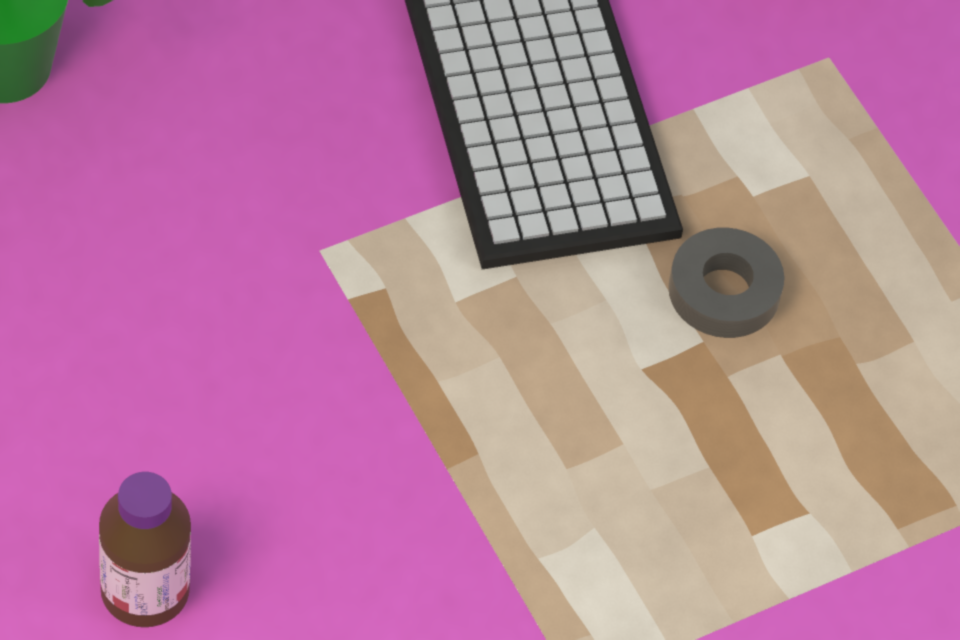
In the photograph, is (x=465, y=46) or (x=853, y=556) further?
(x=465, y=46)

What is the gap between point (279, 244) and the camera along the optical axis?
2309 millimetres

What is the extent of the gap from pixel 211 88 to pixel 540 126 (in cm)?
21.3

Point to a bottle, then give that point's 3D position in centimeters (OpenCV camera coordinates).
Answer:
(144, 552), at (-19.0, 13.1, 208.8)

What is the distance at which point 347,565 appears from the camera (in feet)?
7.173

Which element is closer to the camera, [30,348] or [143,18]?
[30,348]

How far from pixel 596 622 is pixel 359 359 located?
0.748 ft

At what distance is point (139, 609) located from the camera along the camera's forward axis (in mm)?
2135

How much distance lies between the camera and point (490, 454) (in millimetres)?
2236

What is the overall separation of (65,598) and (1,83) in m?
0.359

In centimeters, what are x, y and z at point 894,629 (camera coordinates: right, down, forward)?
(24.6, 18.3, 219.0)

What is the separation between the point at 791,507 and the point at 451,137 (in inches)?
12.97

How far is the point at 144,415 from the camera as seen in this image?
223.3 cm

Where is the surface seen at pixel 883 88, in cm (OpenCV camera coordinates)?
(26.4, -15.1, 241.3)

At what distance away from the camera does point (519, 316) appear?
2.293 metres

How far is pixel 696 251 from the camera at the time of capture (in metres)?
2.306

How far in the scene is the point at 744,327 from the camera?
2.288 metres
